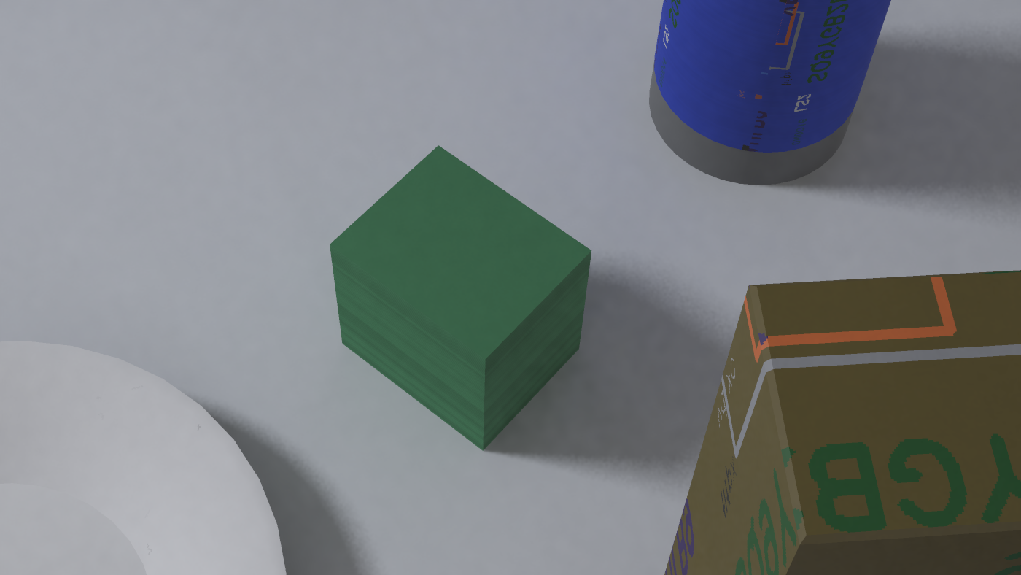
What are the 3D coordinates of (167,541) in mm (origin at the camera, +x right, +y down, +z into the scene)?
(-80, 59, 360)

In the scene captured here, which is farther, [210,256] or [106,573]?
[210,256]

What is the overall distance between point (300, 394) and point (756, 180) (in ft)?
0.46

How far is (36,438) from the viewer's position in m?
0.37

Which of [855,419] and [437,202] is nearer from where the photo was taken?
[855,419]

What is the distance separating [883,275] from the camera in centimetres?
41.5

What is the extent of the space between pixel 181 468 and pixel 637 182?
15.0cm

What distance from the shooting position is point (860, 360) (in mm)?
194

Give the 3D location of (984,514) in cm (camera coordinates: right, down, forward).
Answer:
(5.6, 2.7, 18.3)

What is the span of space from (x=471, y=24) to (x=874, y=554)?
301mm

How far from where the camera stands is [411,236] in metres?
0.36

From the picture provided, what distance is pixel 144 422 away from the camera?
1.210ft

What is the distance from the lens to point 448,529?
37.2 cm

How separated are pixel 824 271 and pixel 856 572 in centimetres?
23.3

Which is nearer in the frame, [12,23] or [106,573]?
[106,573]

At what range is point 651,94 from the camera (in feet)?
1.44

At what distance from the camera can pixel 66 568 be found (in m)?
0.36

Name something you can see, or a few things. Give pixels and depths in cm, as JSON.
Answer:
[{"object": "block", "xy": [460, 295], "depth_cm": 35.4}]
